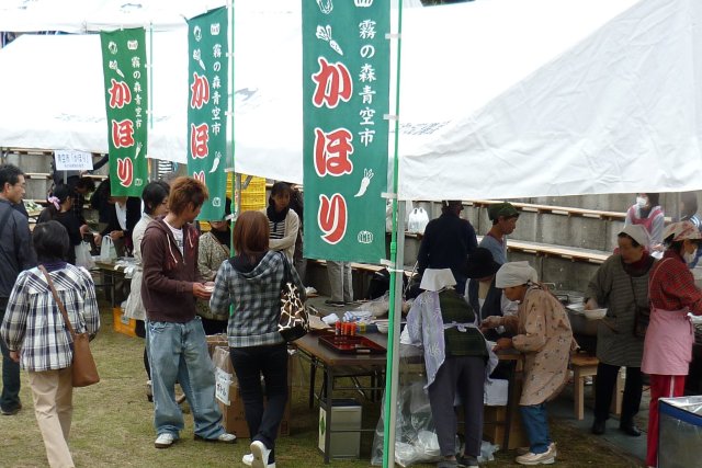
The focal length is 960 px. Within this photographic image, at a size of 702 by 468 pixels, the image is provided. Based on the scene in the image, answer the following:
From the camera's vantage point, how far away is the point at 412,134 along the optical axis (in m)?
5.65

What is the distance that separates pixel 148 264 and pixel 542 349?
2.88 meters

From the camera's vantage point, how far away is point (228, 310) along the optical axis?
644cm

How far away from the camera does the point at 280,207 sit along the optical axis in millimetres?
10320

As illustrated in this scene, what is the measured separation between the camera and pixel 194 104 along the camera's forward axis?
8117 mm

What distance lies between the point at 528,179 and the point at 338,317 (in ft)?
11.6

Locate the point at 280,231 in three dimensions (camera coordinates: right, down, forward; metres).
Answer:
(-0.77, -0.02, 10.43)

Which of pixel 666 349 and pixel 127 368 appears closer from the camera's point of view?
pixel 666 349

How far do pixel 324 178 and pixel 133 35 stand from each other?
204 inches

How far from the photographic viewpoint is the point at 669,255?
654 centimetres

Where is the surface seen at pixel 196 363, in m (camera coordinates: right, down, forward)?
(-1.14, 0.95, 7.04)

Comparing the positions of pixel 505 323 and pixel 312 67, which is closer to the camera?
pixel 312 67

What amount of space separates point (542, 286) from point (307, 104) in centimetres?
240

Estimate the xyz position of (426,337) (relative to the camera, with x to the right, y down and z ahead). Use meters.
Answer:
(0.52, 0.72, 6.63)

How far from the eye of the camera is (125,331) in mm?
11406

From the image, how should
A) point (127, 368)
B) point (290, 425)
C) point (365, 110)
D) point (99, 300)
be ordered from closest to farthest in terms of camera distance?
point (365, 110) < point (290, 425) < point (127, 368) < point (99, 300)

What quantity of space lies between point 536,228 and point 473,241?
556cm

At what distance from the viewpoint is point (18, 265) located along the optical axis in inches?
306

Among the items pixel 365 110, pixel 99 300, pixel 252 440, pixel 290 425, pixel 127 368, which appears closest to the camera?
pixel 365 110

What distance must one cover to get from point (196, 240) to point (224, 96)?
1414mm

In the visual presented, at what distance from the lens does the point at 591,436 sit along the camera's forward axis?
7.87 meters

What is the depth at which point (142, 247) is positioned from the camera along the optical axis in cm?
670

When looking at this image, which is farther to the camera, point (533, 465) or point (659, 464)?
point (533, 465)
